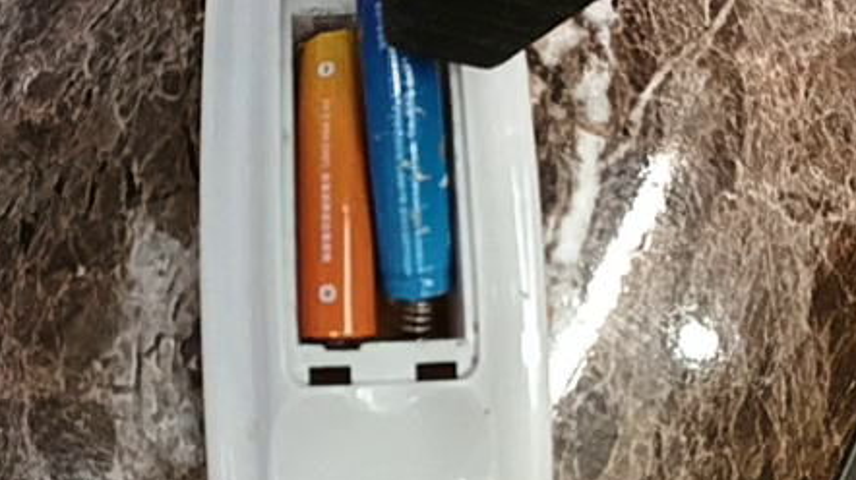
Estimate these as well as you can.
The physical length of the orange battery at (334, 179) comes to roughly four centimetres.
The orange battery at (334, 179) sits nine centimetres from the camera.
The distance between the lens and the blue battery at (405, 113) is nine centimetres.
